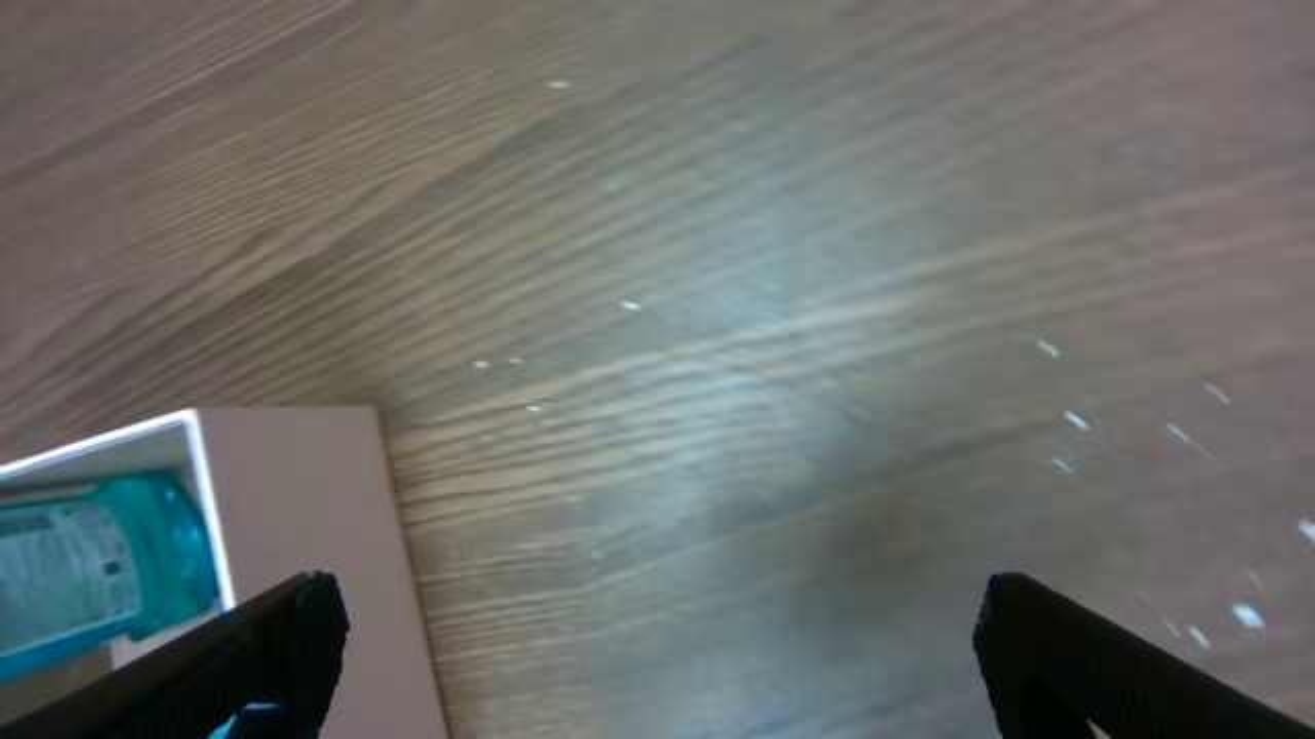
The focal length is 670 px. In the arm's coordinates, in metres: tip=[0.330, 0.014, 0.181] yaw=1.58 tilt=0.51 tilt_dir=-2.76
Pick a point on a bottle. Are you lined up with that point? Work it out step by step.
Bottle: pixel (107, 565)
Going straight down, the gripper lands at: (742, 469)
Error right in the image ≈ -0.270 m
Error up in the image ≈ -0.046 m
Image right, in the arm's axes = (cos(yaw), sin(yaw)) = (cos(1.58), sin(1.58)) = (-0.009, 1.000)
Image up, in the arm's axes = (-sin(yaw), cos(yaw)) = (-1.000, -0.009)
Move = error right × image right + error up × image up = -0.270 × (-0.009, 1.000) + (-0.046) × (-1.000, -0.009) = (0.048, -0.270) m
Target = tip + move = (0.330, 0.014) + (0.048, -0.270) = (0.378, -0.256) m
Length of the move = √(0.048² + (-0.270)²) = 0.274 m
Lined up (within 0.02 m)? 0.274 ≥ 0.02, so no
